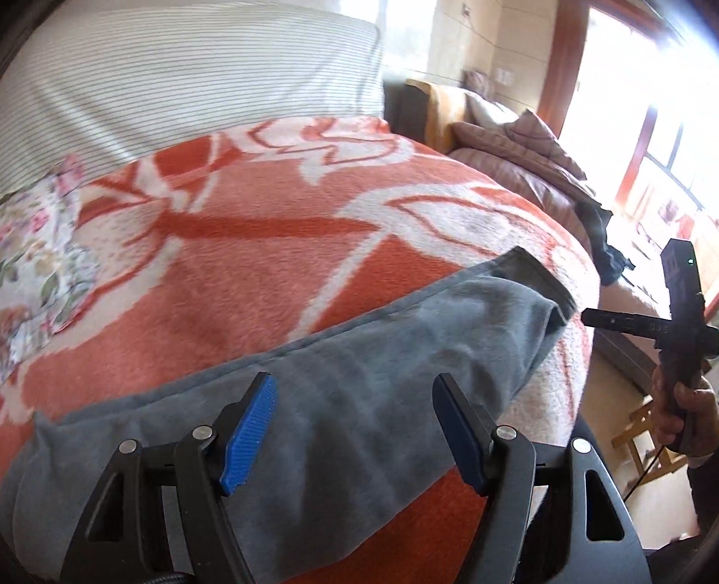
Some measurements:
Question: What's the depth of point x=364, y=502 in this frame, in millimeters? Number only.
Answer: 129

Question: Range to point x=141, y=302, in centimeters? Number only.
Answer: 22.0

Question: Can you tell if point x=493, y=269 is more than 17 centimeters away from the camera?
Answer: Yep

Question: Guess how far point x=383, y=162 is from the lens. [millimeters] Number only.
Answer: 492

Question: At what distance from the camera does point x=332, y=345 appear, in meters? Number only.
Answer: 0.196

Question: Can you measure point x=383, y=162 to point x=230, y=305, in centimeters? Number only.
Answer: 39.8

